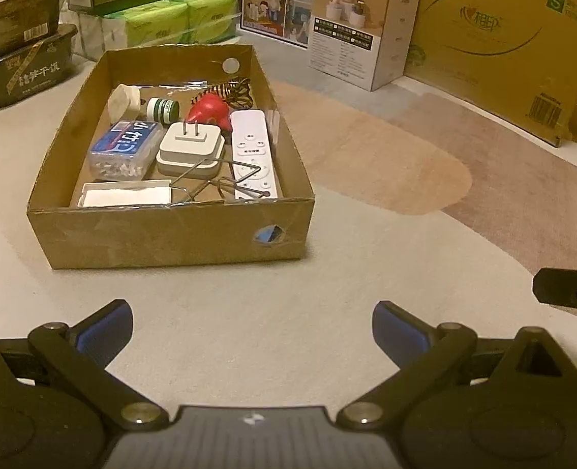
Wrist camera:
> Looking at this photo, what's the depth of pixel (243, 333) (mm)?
260
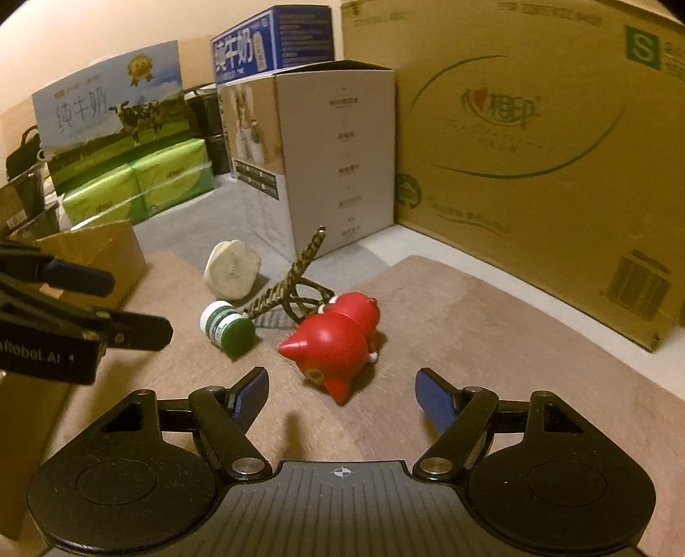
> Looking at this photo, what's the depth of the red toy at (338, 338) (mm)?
184
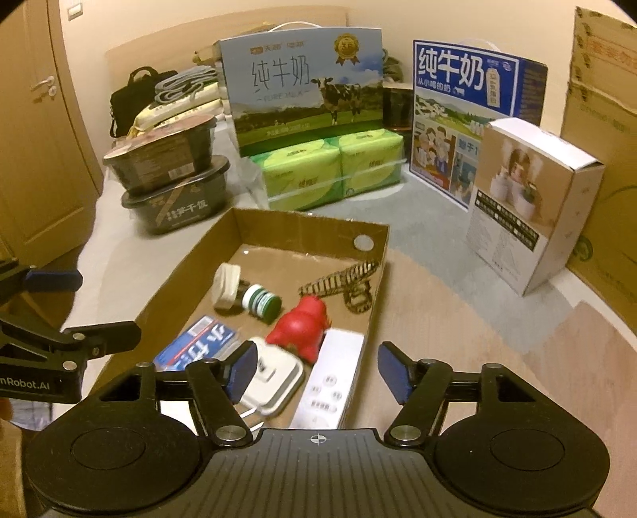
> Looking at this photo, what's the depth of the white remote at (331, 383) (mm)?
248
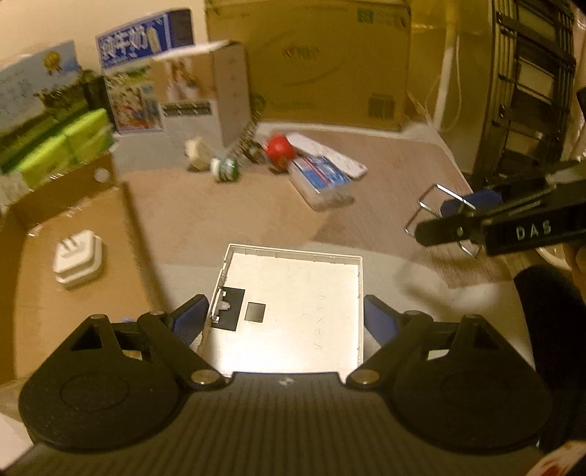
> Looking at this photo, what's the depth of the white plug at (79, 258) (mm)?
234
